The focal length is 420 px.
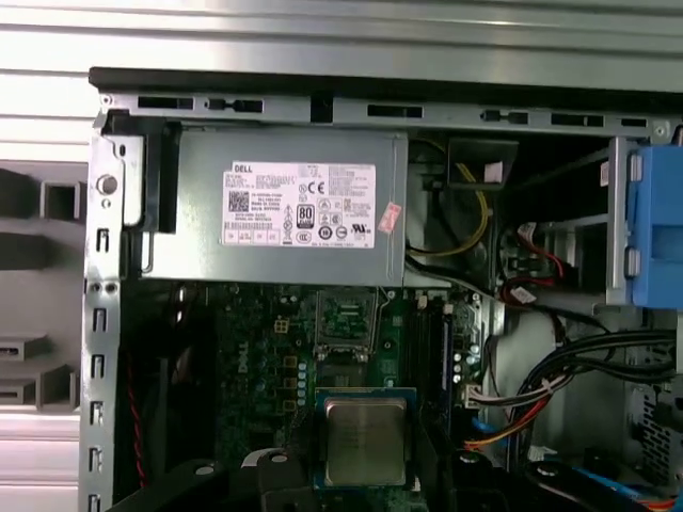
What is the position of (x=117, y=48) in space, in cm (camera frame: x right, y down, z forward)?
(-19.7, -18.9, 37.1)

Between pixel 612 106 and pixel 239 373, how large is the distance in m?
0.316

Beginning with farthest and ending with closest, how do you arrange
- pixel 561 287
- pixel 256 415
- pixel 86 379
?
pixel 256 415 → pixel 561 287 → pixel 86 379

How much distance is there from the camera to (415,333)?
0.354 meters

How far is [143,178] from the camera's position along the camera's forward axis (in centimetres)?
20.2

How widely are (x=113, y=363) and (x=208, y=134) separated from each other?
12.1 centimetres

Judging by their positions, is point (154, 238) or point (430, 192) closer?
point (154, 238)

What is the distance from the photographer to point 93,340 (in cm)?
19.9

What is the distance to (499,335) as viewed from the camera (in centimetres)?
37.3

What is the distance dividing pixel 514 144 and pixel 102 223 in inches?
8.19

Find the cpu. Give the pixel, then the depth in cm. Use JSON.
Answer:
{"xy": [365, 437], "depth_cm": 15.1}

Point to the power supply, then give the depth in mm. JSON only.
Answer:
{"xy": [288, 204], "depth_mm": 215}

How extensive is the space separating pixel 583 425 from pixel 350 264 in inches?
12.31

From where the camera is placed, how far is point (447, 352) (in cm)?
33.5

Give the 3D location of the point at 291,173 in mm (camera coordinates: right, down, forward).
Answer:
(-24, -45, 215)

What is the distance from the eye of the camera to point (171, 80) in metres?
0.200

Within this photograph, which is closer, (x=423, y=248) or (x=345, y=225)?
(x=345, y=225)

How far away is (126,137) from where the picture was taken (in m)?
0.201

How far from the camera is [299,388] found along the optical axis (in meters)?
0.354
